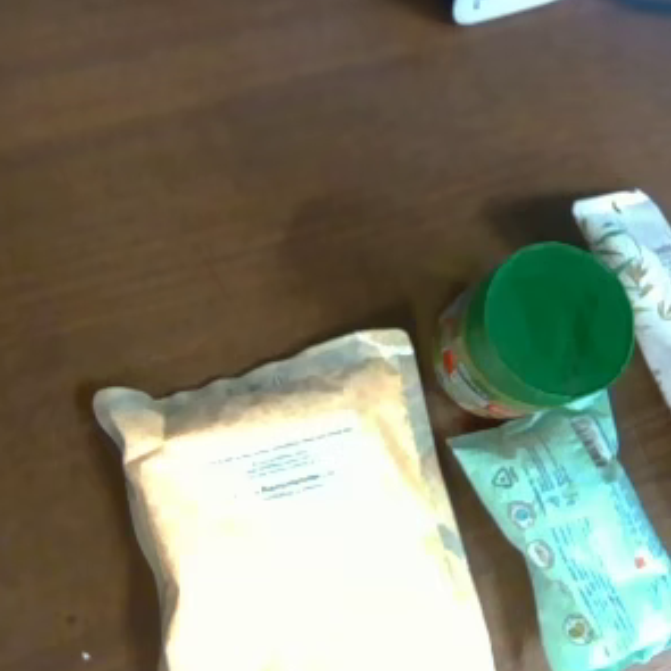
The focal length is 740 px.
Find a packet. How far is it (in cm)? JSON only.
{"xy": [290, 499], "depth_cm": 32.5}
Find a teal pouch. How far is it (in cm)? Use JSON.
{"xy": [619, 612], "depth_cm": 32.1}
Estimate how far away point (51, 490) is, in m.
0.331
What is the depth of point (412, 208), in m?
0.396
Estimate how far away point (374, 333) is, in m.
0.359
